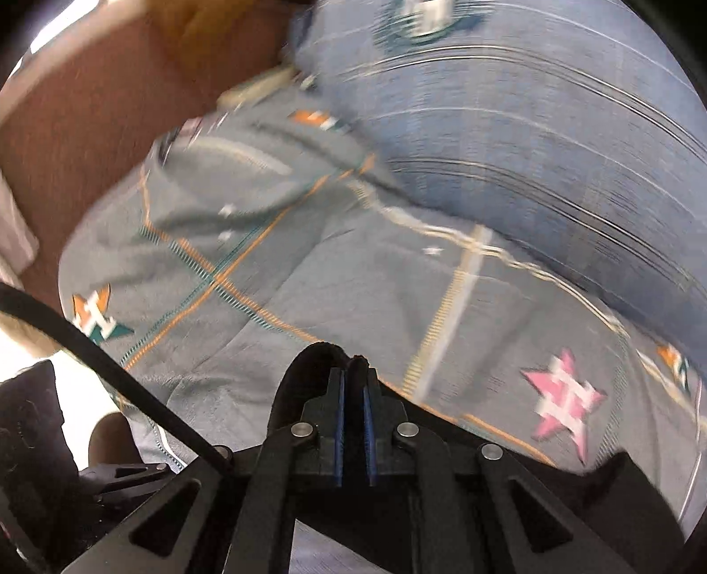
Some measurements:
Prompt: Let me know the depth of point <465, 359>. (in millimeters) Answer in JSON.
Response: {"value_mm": 231}

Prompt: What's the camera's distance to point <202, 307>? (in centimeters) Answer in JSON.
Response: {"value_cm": 26.6}

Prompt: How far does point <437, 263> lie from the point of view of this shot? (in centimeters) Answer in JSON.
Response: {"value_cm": 30.9}

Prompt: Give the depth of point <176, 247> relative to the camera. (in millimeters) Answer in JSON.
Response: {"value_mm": 255}

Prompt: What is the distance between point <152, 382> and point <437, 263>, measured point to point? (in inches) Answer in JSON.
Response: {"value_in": 14.0}

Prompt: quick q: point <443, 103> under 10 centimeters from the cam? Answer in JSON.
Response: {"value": false}

